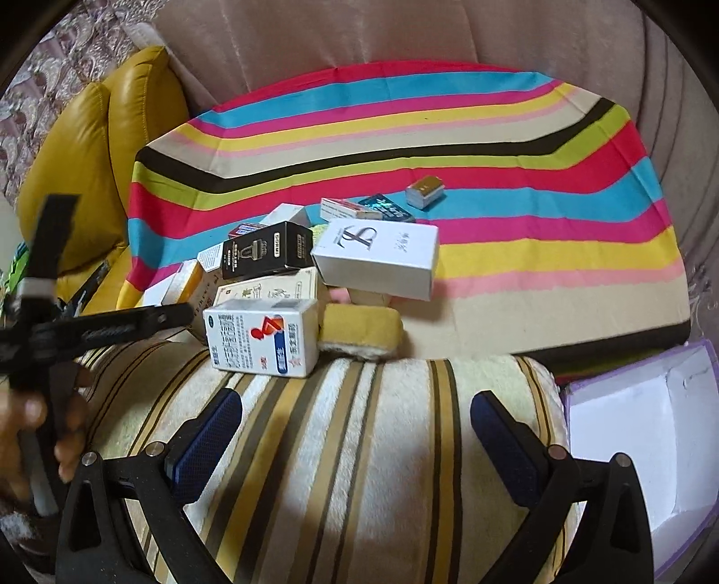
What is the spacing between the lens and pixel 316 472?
0.105m

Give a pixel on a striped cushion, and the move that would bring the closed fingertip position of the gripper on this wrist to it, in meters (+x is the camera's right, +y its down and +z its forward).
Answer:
(359,449), offset (0.001, 0.026, -0.016)

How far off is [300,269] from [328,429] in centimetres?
13.1

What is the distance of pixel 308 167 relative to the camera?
42.5 centimetres

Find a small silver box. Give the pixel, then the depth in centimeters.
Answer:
(425,191), 28.4 centimeters

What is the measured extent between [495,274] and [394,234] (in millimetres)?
120

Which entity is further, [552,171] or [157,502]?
[552,171]

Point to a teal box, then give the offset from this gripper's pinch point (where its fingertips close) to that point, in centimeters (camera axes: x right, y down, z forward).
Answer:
(386,208), offset (3.1, -14.2, 14.5)

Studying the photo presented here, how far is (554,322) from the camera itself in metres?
0.198

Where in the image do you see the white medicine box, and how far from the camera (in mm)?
(263, 338), 151 mm

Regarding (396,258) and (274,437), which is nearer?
(274,437)

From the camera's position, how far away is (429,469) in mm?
102

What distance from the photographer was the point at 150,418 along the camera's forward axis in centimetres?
13.1

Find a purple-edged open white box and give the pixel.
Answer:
(647, 449)

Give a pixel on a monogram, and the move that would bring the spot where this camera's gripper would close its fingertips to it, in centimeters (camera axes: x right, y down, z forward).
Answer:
(361, 238), offset (0.4, -8.5, 5.6)

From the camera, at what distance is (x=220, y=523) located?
81 mm

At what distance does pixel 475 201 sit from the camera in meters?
0.300

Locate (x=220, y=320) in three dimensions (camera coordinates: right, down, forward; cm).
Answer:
(-8.1, 0.6, 15.3)

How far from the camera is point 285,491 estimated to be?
3.81 inches

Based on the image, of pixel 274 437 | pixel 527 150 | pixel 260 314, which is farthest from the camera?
pixel 527 150

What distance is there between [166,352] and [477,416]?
0.225 metres

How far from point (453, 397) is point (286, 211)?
260 mm

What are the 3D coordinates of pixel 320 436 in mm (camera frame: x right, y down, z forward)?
(-16, 60, 121)
